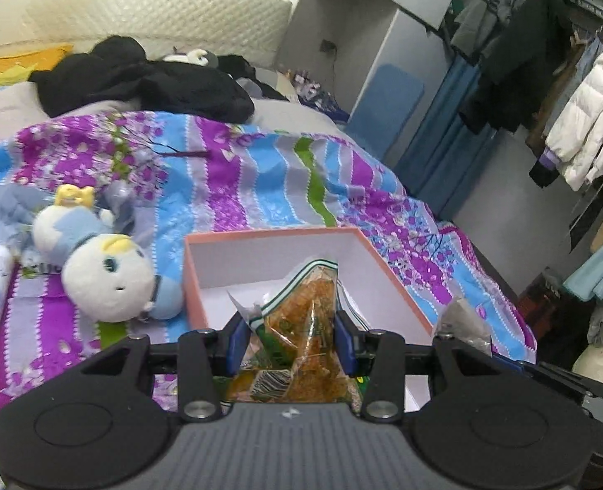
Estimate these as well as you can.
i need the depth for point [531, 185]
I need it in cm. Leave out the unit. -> 170.2
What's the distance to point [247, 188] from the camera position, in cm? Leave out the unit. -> 69.7
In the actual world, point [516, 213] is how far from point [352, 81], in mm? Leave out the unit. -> 1480
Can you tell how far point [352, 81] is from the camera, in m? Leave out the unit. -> 1.796
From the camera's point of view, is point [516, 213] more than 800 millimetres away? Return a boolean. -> true
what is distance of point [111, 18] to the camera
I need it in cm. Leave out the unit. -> 107.3
